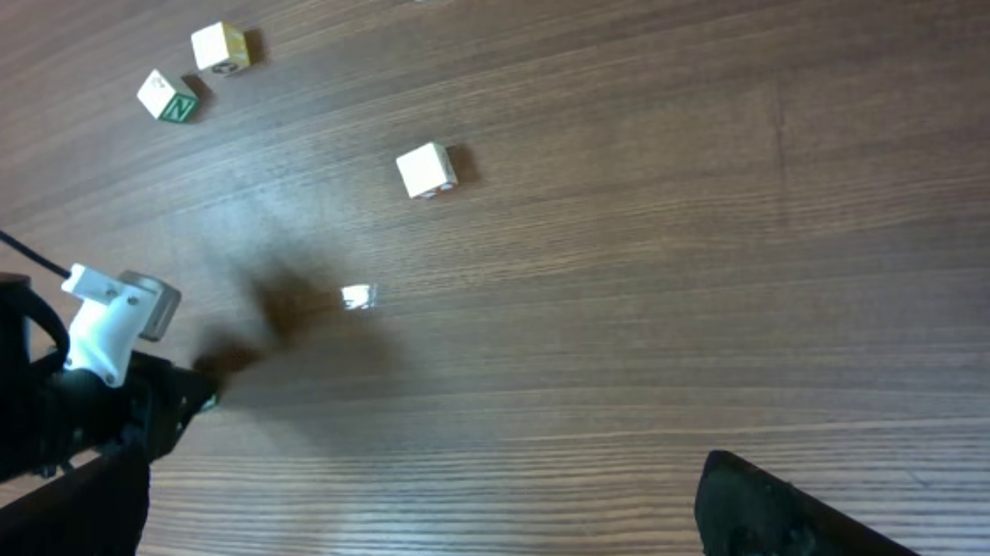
Edge to edge, the cube at (425, 165) spans 3.4 cm.
